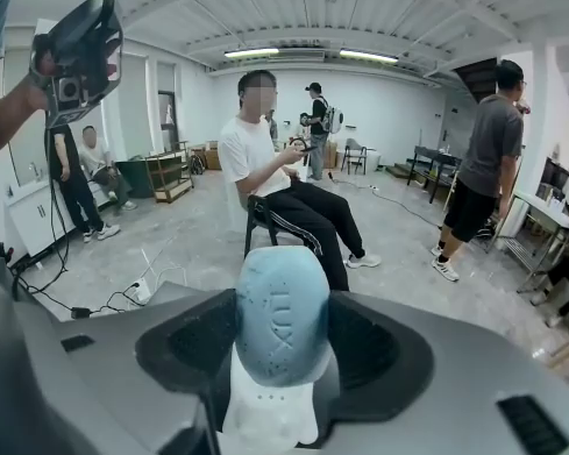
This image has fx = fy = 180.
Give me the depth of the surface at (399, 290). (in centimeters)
approximately 117.4 centimeters
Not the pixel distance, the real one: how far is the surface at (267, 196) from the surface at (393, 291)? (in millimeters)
approximately 1175 millimeters
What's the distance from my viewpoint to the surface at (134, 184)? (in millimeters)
approximately 2289 millimeters
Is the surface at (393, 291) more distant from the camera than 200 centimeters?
no
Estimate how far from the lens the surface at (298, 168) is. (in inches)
approximately 72.0 inches
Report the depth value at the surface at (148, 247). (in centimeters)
approximately 153.0 centimeters
